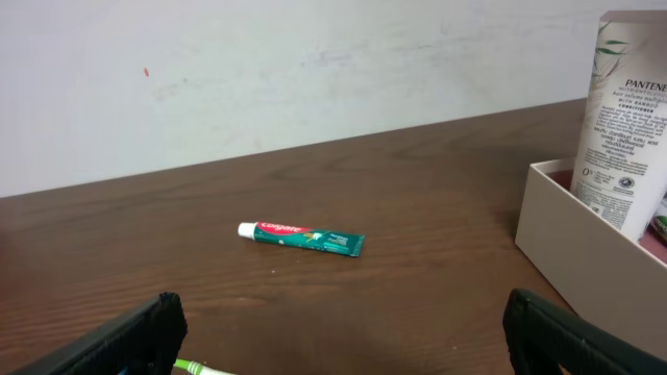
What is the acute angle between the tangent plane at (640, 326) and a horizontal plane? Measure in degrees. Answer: 88
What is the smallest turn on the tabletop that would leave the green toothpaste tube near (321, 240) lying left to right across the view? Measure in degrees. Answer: 14
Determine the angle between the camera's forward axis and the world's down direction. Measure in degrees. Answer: 59
